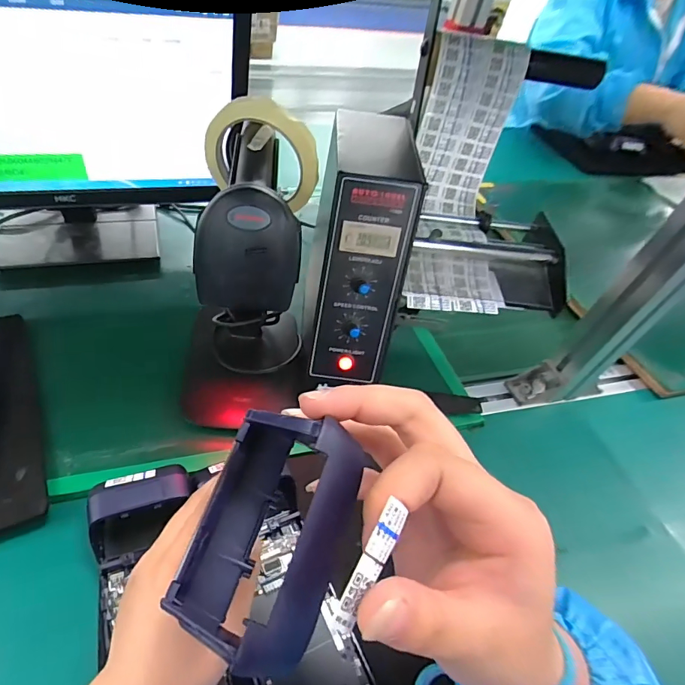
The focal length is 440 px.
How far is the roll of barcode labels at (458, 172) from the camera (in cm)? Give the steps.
Edges: (479, 35), (451, 312)
Physical span ≈ 26.4 cm
Apparent span = √((479 - 451)² + (312 - 35)²) = 278 px
Depth = focal length × physical span / apparent span = 440 × 26.4 / 278 = 41.8 cm
